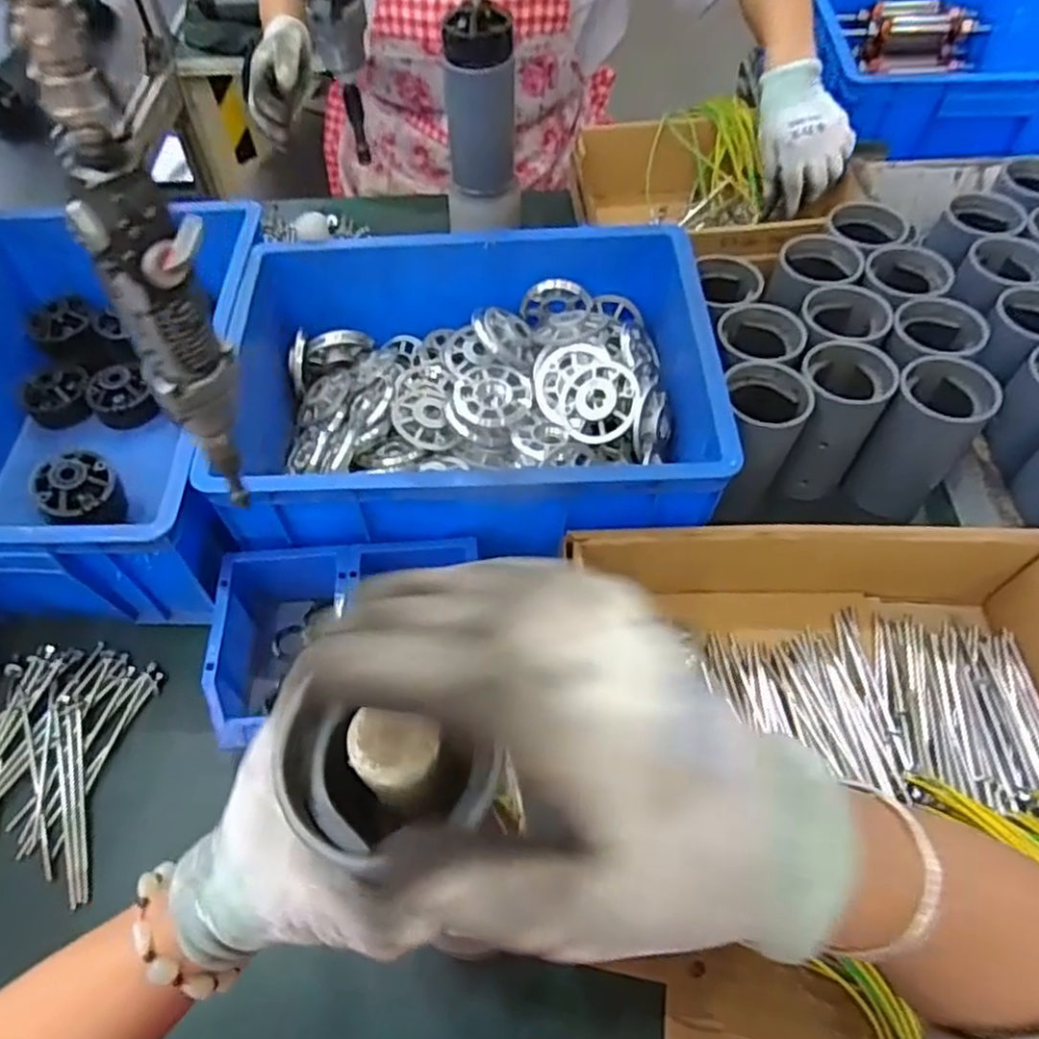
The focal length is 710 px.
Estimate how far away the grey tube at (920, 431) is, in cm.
62.8
